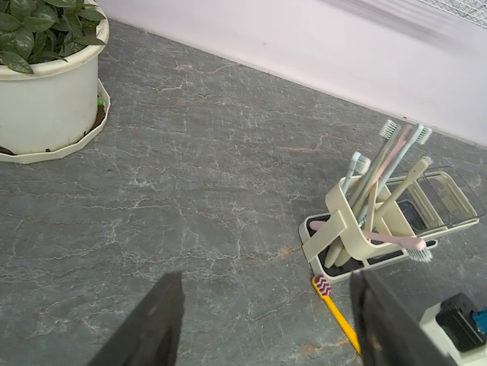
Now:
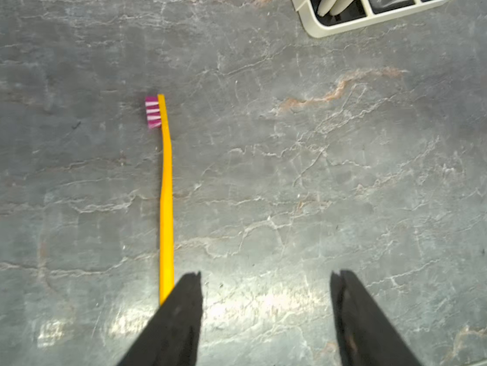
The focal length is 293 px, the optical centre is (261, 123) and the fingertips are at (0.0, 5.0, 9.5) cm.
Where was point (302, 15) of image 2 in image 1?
[313, 266]
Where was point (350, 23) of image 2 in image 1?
[352, 273]
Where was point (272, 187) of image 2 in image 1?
out of view
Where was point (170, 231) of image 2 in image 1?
out of view
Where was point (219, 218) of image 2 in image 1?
out of view
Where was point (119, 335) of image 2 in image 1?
out of view
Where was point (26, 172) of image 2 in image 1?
out of view
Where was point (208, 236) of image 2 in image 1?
out of view
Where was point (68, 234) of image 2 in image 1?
out of view
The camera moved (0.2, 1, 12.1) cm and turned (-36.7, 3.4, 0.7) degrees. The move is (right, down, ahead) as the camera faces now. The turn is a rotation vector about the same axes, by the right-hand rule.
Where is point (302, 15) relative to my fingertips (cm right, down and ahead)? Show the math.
Same point in image 1: (313, 266)
Lens distortion: small, but non-square pixels can throw off triangulation
Depth ≈ 28.7 cm
Right of the camera ≈ 4.0 cm
Down from the camera ≈ -9.9 cm
Offset = (right, down, depth) - fingertips = (4.0, -9.9, 28.7) - (0.0, 5.0, 9.5) = (4.0, -14.9, 19.2) cm
Is that point where the fingertips would close? no
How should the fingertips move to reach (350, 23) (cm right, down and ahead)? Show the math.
Same point in image 1: (352, 273)
Lens distortion: small, but non-square pixels can throw off triangulation
Depth ≈ 29.1 cm
Right of the camera ≈ 8.8 cm
Down from the camera ≈ -9.3 cm
Offset = (right, down, depth) - fingertips = (8.8, -9.3, 29.1) - (0.0, 5.0, 9.5) = (8.8, -14.3, 19.6) cm
Is that point where the fingertips would close? no
